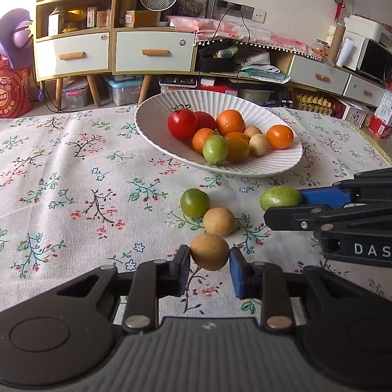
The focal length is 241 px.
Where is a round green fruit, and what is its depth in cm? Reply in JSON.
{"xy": [195, 202], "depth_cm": 21.3}
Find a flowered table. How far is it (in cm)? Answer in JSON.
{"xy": [39, 176], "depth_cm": 22.3}
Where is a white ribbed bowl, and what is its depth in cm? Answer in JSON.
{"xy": [159, 112], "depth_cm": 29.6}
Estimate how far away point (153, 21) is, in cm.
85.7
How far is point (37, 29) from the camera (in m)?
0.662
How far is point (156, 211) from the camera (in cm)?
22.2
